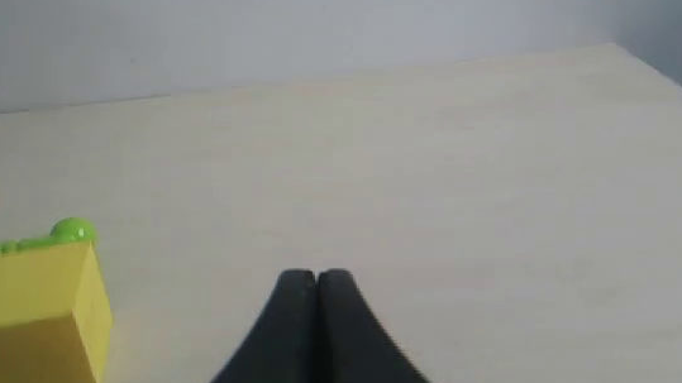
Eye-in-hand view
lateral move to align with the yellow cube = 5.7 inches to the left
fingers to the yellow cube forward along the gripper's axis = 6.8 inches
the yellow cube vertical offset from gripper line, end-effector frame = 5.2 inches down
